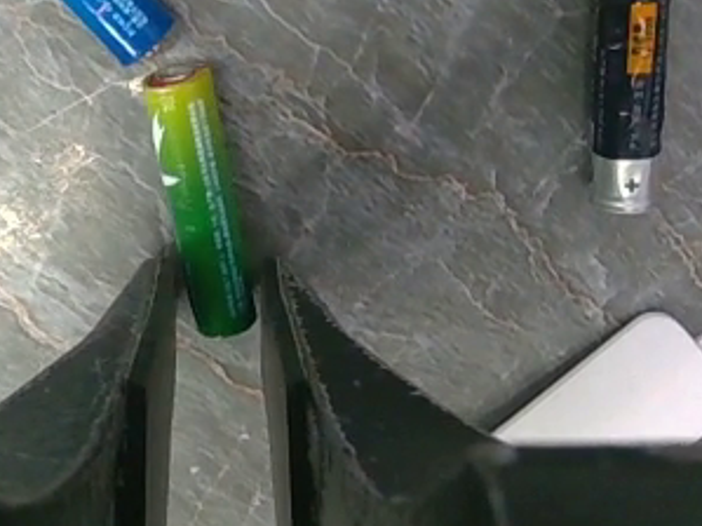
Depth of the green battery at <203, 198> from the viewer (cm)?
13.9 centimeters
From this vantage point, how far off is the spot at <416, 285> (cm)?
15.7 centimeters
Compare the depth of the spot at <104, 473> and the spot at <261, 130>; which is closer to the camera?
the spot at <104, 473>
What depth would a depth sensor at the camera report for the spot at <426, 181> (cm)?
14.9 centimeters
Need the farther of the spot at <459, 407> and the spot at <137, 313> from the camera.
the spot at <459, 407>
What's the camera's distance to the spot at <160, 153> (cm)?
13.6 centimeters
